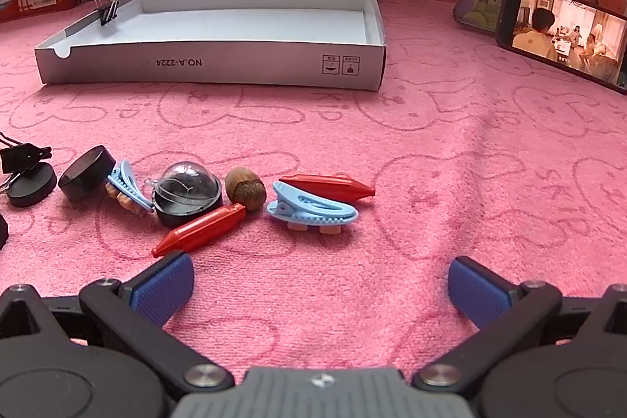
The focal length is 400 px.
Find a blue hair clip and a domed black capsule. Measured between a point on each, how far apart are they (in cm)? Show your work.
Blue hair clip: at (310, 214), depth ≈ 17.2 cm
Domed black capsule: at (187, 193), depth ≈ 17.5 cm
Offset in the image plane ≈ 5.7 cm
Depth offset = 17.5 - 17.2 = 0.3 cm
Distance = √(offset in the image plane² + depth offset²) = √(5.7² + 0.3²) = 5.7 cm
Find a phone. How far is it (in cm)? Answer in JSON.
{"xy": [569, 35], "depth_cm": 35.6}
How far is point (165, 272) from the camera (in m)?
0.117
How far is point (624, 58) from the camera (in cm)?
32.7
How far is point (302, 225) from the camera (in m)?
0.180
